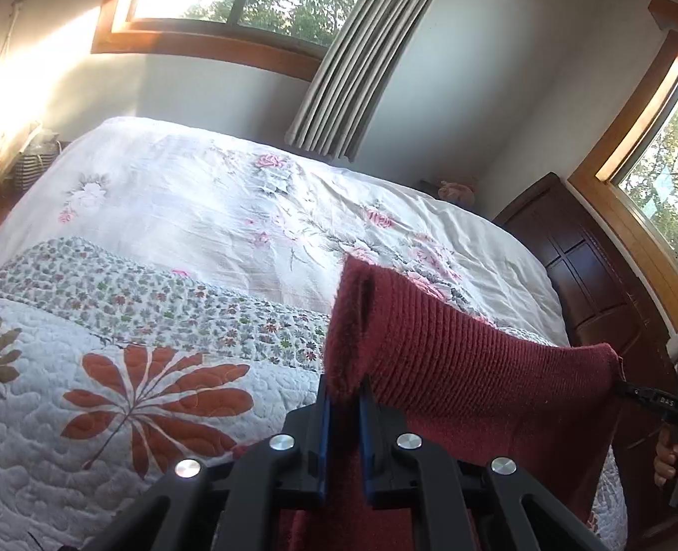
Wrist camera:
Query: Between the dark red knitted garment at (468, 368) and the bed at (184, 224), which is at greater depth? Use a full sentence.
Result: Of the two, the dark red knitted garment at (468, 368) and the bed at (184, 224), the farther is the bed.
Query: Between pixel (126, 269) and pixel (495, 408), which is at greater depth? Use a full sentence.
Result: Of the two, pixel (126, 269) and pixel (495, 408), the farther is pixel (126, 269).
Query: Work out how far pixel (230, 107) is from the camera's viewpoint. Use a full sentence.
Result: Along the camera's viewing axis, pixel (230, 107) is 1.43 m out.
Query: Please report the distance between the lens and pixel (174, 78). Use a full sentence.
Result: The camera depth at pixel (174, 78) is 1.23 m.
